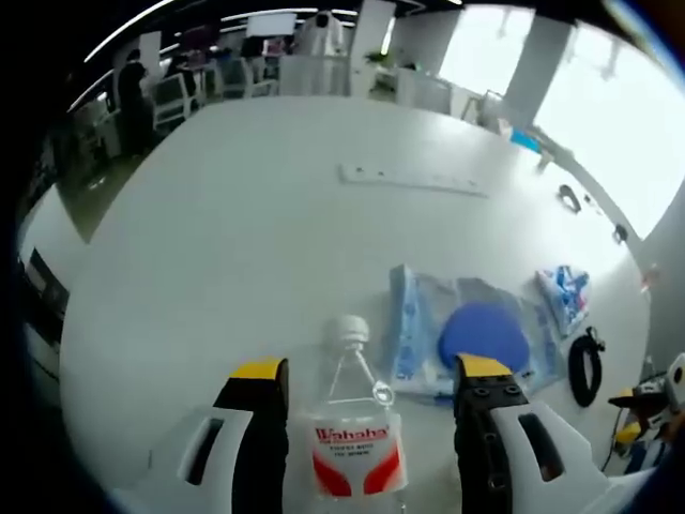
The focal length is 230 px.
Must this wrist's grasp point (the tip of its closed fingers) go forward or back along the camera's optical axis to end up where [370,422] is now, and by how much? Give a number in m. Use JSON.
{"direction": "back", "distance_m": 0.029}

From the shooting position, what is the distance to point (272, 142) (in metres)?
0.354

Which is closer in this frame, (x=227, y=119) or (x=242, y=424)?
(x=242, y=424)

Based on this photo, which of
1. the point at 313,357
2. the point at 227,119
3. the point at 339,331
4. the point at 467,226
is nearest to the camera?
the point at 339,331

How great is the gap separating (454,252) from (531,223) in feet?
0.860

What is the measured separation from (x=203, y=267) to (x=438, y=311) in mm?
229

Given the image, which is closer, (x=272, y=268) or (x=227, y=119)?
(x=272, y=268)

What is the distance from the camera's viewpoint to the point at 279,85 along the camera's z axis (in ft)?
2.913

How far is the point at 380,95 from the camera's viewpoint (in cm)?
294.5

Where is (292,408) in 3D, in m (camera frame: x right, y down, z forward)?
(-0.052, 0.105, 0.135)

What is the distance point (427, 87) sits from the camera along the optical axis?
1083 mm

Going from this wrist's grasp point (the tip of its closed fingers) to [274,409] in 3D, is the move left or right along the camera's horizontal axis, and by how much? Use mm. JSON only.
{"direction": "left", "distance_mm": 31}

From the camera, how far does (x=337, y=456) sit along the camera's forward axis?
0.268 ft

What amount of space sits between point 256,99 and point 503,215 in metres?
0.807

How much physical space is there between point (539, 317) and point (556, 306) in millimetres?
46

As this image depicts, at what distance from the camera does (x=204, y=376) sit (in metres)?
0.130

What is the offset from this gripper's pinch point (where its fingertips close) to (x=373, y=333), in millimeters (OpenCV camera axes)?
(10, 8, 60)

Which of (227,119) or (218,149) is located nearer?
(218,149)

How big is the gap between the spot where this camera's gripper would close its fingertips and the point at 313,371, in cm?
5.7

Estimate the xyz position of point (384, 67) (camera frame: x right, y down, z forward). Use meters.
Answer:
(0.285, -2.775, 2.334)

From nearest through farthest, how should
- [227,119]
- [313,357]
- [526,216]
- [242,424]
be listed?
[242,424] → [313,357] → [526,216] → [227,119]

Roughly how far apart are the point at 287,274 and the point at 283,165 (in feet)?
0.655

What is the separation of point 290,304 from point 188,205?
0.690 feet

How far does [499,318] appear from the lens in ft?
0.658

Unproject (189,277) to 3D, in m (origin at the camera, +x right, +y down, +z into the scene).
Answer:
(-0.172, 0.014, 0.175)

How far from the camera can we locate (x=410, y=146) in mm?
439

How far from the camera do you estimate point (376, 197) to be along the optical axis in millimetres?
296
